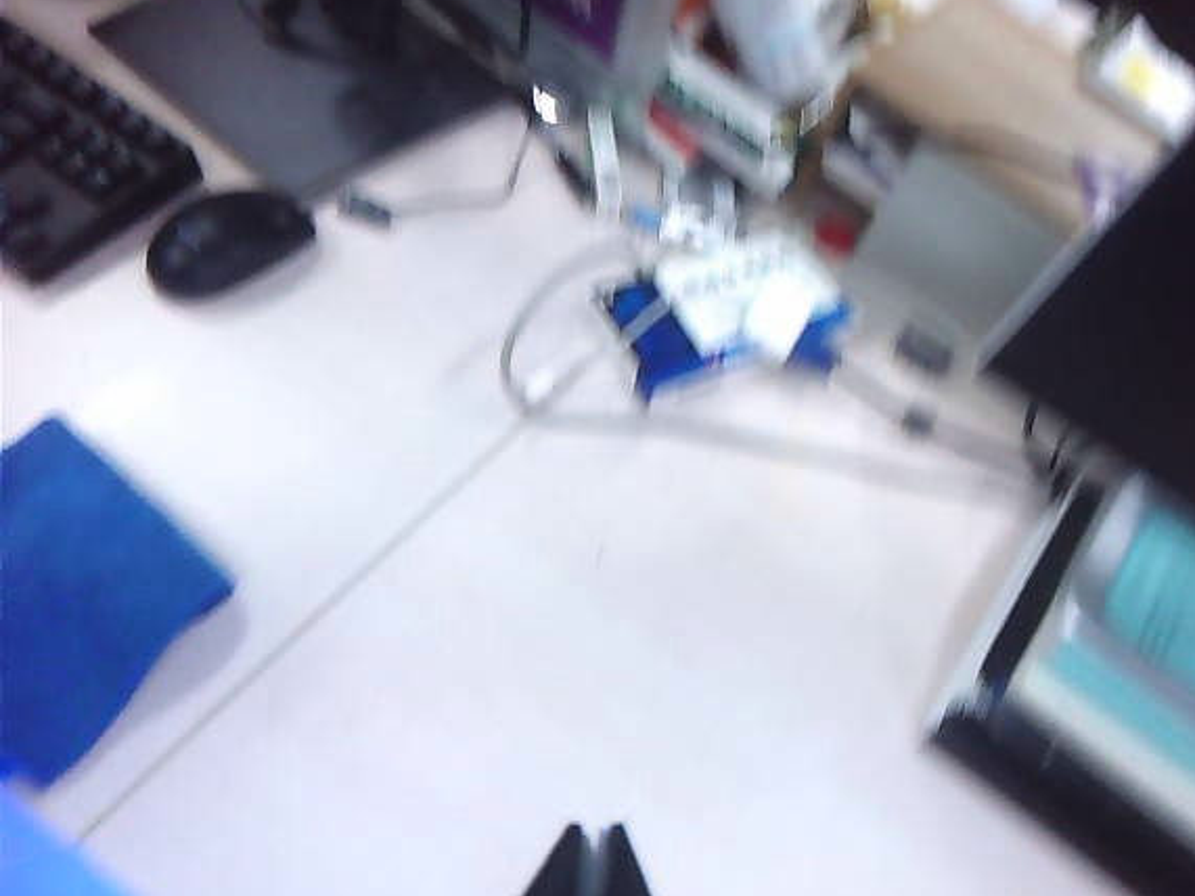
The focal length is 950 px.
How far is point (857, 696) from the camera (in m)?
0.601
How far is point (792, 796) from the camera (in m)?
0.558
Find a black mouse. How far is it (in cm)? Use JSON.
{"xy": [224, 237], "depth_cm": 61.6}
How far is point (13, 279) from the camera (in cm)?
59.8
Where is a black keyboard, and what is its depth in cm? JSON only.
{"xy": [86, 164], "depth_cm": 61.1}
